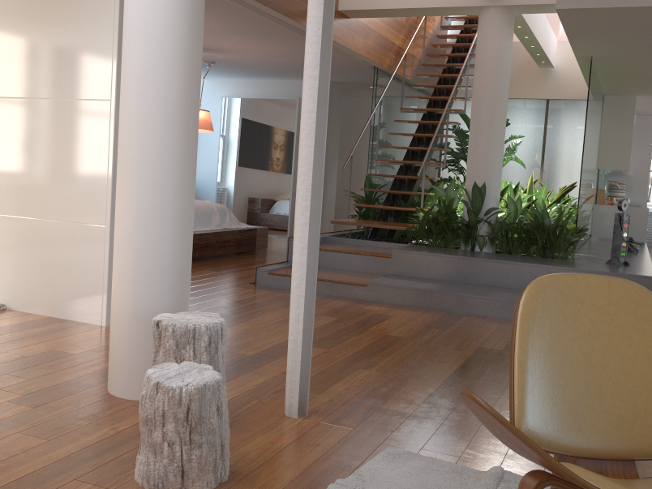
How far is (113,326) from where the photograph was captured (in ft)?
9.90

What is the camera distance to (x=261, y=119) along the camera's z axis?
1085 centimetres

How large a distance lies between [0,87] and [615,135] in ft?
25.3

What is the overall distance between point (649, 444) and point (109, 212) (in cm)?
321

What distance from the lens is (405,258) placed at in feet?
20.4

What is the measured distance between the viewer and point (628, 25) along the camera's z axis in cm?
548

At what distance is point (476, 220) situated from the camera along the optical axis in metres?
6.44

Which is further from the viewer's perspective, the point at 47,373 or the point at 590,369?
the point at 47,373

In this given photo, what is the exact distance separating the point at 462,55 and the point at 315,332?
6.10 meters

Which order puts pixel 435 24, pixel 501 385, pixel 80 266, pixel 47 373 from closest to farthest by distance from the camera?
pixel 47 373
pixel 501 385
pixel 80 266
pixel 435 24

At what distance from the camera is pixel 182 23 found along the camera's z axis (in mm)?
2874

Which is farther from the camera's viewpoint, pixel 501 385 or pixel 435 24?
pixel 435 24

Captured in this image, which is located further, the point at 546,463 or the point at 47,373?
the point at 47,373

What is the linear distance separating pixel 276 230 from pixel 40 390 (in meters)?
7.86

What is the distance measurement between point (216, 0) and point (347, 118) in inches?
237

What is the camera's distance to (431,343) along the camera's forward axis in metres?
4.38

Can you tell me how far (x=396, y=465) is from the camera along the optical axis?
2.48m

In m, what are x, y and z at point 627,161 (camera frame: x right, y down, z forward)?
(3.97, -1.09, 9.44)

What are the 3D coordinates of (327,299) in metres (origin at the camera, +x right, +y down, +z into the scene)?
(0.01, 0.43, 5.66)

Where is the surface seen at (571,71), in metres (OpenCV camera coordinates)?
(3.49, -2.46, 10.17)

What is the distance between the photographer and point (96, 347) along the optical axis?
3.77 meters

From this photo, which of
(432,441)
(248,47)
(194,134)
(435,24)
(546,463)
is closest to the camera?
(546,463)

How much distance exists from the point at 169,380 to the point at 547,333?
1.11 meters
